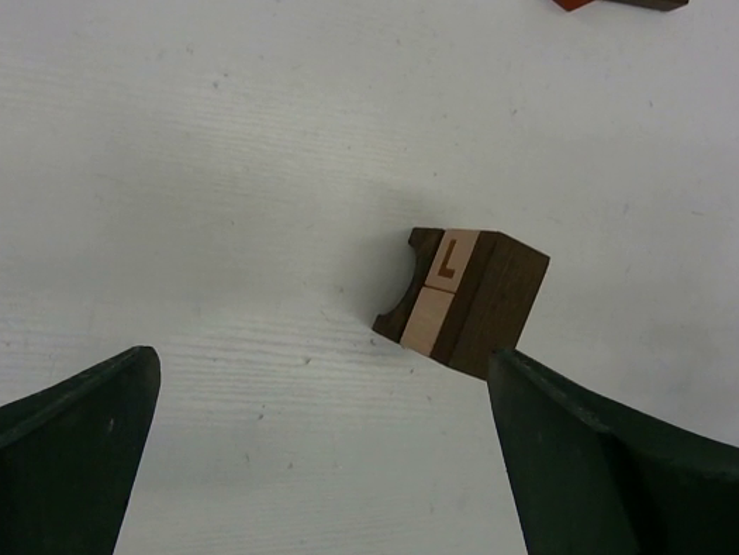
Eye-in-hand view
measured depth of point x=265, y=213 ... 10.3 in
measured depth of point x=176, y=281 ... 9.8 in
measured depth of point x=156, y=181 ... 9.5 in
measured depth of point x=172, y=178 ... 9.6 in
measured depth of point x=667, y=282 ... 15.2 in
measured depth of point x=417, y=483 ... 12.3 in
